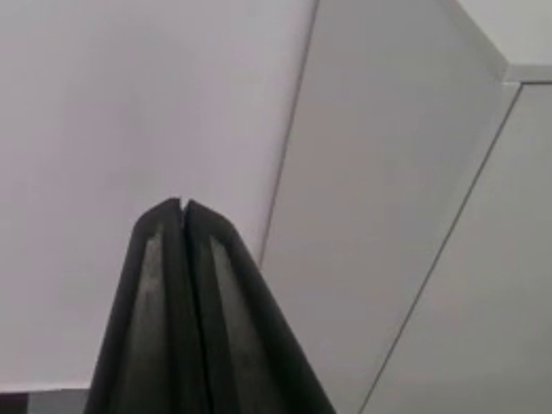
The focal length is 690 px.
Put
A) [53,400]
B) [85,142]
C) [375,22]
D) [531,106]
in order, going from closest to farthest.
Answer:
[531,106], [375,22], [85,142], [53,400]

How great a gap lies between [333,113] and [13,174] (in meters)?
0.271

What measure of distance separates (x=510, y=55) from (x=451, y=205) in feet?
0.259

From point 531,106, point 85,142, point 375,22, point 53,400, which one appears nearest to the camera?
point 531,106

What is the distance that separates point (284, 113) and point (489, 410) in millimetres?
276

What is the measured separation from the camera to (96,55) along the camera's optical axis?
1.710ft

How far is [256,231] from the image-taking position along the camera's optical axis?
671 mm

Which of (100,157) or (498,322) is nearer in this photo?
(498,322)

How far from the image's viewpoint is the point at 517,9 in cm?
34.0

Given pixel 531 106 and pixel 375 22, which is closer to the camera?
pixel 531 106

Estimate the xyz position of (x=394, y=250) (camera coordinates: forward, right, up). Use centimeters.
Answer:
(42.0, 6.5, -2.6)

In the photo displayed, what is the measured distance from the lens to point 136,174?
0.599 m

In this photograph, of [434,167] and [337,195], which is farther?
[337,195]

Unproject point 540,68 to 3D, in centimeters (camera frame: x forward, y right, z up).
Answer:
(31.3, 10.4, 5.5)

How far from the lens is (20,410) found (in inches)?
30.44

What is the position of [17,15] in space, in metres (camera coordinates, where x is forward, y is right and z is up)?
(0.484, -0.187, 0.140)

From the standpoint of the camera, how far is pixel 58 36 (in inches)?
19.80

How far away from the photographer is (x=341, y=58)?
48.3 cm

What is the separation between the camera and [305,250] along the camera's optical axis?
56.7 centimetres

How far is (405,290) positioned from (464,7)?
156 mm

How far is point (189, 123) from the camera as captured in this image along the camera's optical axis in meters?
0.580

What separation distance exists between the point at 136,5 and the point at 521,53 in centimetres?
29.2

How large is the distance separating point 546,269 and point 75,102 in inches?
13.80
